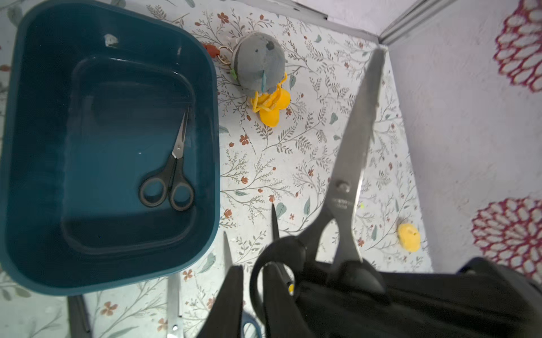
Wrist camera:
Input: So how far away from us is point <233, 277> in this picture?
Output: about 73 mm
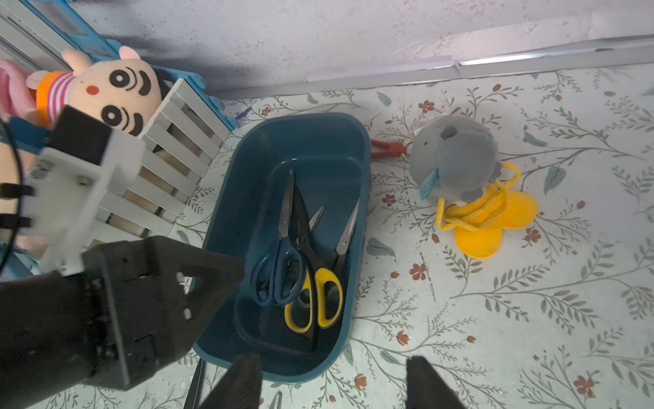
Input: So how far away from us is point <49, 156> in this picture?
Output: about 167 mm
